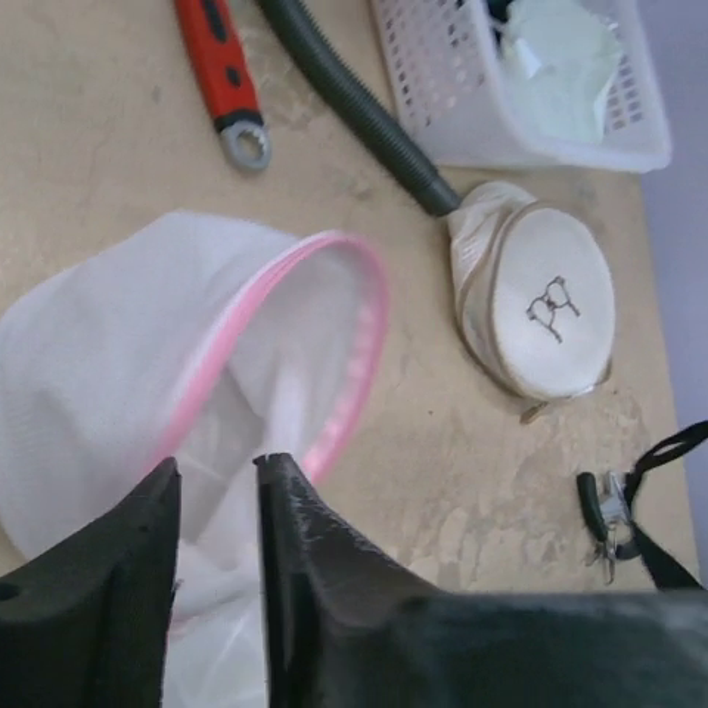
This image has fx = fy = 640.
How far is the black hose located at <341, 89> displaced sideways from the gripper fingers in cm? Return JSON. Count right as positive.
=> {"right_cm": 6.2}
Tell me if the white basket located at <457, 118> is further right than the fingers. Return JSON.
=> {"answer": true}
Report the distance the white basket located at <457, 118> lies ahead of the fingertips along the gripper's heading. Measure in cm. Return JSON.
=> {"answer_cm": 31.8}
How much reach is still needed along the approach axis to get level with the black hose located at <341, 89> in cm? Return JSON.
=> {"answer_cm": 34.3}
